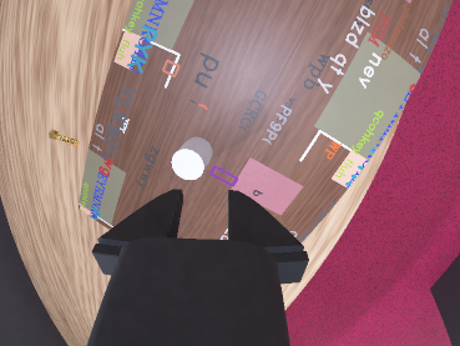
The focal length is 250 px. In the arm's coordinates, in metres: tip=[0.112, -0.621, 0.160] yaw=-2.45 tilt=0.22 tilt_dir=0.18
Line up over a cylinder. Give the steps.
Cylinder: pixel (192, 158)
Going straight down, the gripper lands at: (235, 133)
Error right in the picture ≈ -0.034 m
Error up in the picture ≈ -0.014 m
Picture right, in the arm's axes = (cos(yaw), sin(yaw)) = (cos(-2.45), sin(-2.45)) = (-0.770, -0.638)
Picture up, in the arm's axes = (-sin(yaw), cos(yaw)) = (0.638, -0.770)
Move = error right * picture right + error up * picture up = -0.034 * (-0.770, -0.638) + (-0.014) * (0.638, -0.770) = (0.017, 0.032) m
Goal = tip + move = (0.112, -0.621) + (0.017, 0.032) = (0.129, -0.589) m
Distance to move = sqrt(0.017^2 + 0.032^2) = 0.036 m
Lined up already (within 0.02 m)? 0.036 >= 0.02, so no
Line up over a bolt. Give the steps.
Bolt: pixel (56, 134)
Going straight down, the gripper lands at: (235, 133)
Error right in the picture ≈ -0.239 m
Error up in the picture ≈ -0.014 m
Picture right, in the arm's axes = (cos(yaw), sin(yaw)) = (cos(-2.45), sin(-2.45)) = (-0.770, -0.638)
Picture up, in the arm's axes = (-sin(yaw), cos(yaw)) = (0.638, -0.770)
Move = error right * picture right + error up * picture up = -0.239 * (-0.770, -0.638) + (-0.014) * (0.638, -0.770) = (0.175, 0.163) m
Goal = tip + move = (0.112, -0.621) + (0.175, 0.163) = (0.287, -0.458) m
Distance to move = sqrt(0.175^2 + 0.163^2) = 0.239 m
Lined up already (within 0.02 m)? 0.239 >= 0.02, so no
